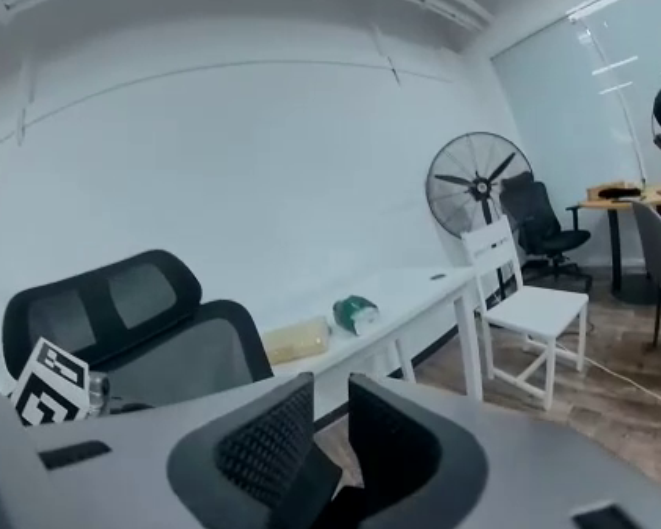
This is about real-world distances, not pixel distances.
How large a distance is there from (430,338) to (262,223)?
1427 mm

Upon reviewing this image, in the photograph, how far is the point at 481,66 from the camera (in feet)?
6.399

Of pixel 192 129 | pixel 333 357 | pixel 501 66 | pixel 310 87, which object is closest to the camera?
pixel 333 357

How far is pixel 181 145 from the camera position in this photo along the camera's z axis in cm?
100.9

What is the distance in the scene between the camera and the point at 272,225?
1206mm

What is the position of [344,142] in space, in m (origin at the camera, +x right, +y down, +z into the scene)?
(0.089, -0.772, 1.392)

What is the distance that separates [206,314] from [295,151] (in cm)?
108.5

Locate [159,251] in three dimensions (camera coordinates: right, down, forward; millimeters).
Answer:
(-352, -25, 426)

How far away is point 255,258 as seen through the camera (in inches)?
45.98

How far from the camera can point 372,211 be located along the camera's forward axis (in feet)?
4.810

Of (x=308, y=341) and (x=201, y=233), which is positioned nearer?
(x=308, y=341)

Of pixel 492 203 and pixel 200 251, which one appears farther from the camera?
pixel 492 203

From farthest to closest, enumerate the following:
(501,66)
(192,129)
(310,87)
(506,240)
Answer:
(501,66) → (310,87) → (506,240) → (192,129)

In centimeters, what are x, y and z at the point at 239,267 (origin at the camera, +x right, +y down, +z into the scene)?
(-45.3, 1.6, 113.5)

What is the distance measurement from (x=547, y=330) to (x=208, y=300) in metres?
1.542

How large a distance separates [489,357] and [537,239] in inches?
57.66

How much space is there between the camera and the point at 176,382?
397mm

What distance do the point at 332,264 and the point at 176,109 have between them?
3.978ft

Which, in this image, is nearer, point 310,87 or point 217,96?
point 217,96

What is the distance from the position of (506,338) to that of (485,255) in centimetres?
81.7

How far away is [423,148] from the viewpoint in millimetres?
1681

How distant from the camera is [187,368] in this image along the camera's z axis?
1.381 ft

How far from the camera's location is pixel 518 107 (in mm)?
1863
